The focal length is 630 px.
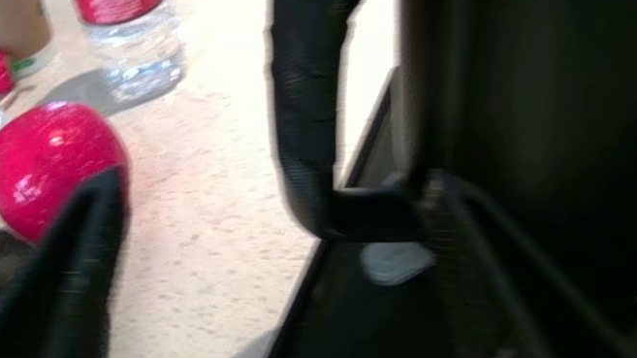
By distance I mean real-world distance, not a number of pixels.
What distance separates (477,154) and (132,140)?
0.845 feet

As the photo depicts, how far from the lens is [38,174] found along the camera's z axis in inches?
12.05

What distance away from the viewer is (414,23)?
227 millimetres

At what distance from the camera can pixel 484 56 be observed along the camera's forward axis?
0.21 m

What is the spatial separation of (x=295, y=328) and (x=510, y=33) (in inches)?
6.28

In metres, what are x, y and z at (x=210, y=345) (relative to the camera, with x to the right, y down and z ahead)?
(-0.052, 0.081, 0.299)

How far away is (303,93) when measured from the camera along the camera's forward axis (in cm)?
21.0

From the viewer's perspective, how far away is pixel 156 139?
16.41 inches

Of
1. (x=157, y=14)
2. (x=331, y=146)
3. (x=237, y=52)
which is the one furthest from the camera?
(x=237, y=52)

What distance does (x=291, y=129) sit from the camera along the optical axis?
222 mm

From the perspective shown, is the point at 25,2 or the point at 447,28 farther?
the point at 25,2

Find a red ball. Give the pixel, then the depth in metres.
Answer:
(51, 155), 0.309 metres

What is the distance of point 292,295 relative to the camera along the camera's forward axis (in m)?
0.30

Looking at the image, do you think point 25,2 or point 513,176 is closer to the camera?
point 513,176

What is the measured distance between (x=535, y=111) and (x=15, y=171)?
0.796ft

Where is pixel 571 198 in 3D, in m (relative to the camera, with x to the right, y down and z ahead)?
(0.089, 0.008, 0.240)

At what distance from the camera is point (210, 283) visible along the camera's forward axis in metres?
0.33

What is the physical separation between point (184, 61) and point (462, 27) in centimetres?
29.9
